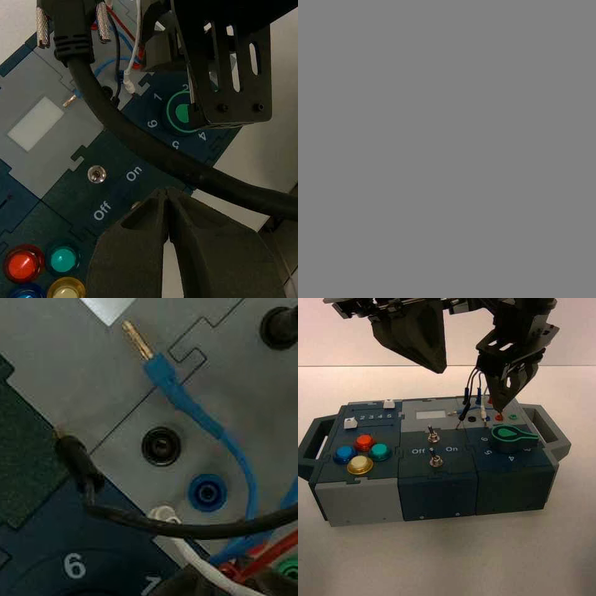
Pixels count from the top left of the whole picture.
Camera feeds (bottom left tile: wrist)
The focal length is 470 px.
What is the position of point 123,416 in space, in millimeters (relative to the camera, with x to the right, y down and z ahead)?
(-8, -10, 163)

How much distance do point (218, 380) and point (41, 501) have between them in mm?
74

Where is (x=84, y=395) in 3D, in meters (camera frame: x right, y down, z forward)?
(-0.021, -0.017, 0.163)

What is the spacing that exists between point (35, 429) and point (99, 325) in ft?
0.135

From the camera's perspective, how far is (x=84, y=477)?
12.4 cm

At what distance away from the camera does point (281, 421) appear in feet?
0.524

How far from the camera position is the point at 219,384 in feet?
0.523

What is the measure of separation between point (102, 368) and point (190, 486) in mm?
50

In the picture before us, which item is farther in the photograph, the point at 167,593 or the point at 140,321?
the point at 140,321

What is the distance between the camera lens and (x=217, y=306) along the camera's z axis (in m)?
0.156

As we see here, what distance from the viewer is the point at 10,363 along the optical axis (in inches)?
6.41

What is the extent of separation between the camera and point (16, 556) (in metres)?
0.171

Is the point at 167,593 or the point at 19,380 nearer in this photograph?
the point at 167,593

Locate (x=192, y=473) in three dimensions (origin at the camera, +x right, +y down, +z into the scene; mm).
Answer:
(16, 9, 164)

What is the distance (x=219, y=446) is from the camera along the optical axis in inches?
6.38

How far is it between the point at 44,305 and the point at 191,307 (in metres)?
0.048

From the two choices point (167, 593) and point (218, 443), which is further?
point (218, 443)

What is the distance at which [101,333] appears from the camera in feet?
0.525

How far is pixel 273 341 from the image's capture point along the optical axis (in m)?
0.154

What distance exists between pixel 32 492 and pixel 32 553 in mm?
23

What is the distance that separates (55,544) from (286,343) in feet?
0.348
